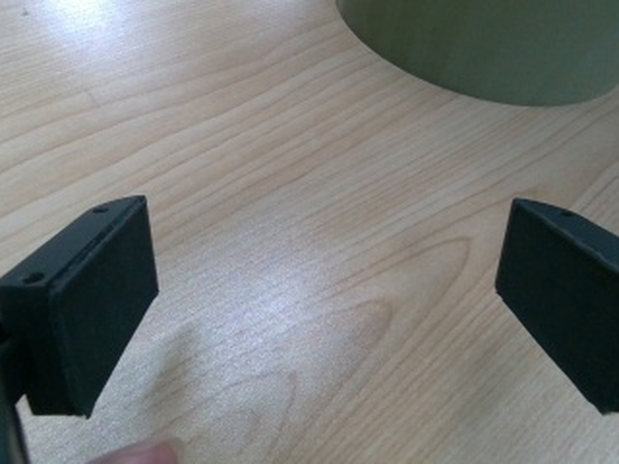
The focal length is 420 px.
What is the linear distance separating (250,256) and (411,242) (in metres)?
0.054

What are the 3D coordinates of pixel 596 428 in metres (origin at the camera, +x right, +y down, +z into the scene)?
(0.079, 0.054, 0.116)

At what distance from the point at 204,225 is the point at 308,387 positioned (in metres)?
0.062

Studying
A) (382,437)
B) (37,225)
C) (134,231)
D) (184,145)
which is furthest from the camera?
(184,145)

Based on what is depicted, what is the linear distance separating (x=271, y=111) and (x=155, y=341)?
102mm

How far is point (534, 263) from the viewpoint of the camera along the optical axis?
89mm

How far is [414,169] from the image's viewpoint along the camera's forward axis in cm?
16.2

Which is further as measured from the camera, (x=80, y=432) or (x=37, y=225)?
(x=37, y=225)

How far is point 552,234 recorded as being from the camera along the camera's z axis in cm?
8.3

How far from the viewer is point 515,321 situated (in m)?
0.131

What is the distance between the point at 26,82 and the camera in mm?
168

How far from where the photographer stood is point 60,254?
0.231 ft

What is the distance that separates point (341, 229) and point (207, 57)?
0.106 metres

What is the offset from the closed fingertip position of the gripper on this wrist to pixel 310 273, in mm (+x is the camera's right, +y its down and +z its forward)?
(-3, 18, 26)

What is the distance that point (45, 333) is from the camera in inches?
2.51

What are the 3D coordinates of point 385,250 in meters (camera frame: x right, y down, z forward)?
(0.026, 0.006, 0.141)

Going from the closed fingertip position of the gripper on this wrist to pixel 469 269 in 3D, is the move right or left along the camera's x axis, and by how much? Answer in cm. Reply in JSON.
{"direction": "right", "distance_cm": 5.0}

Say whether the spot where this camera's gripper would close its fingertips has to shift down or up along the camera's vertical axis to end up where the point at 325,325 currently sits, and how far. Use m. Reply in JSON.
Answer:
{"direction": "down", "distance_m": 0.032}

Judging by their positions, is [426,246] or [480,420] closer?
[480,420]

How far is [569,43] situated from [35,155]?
205 mm

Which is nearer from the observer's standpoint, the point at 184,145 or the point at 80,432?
the point at 80,432

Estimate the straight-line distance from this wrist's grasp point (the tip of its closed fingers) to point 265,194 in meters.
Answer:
0.046

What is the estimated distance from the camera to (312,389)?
0.114 m

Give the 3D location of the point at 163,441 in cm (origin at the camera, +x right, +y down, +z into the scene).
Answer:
(-3.6, 5.2, 10.4)

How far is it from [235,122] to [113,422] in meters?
0.113

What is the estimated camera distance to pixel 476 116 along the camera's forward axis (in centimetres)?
18.2

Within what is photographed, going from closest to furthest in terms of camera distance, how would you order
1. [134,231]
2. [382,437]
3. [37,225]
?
[134,231] < [382,437] < [37,225]
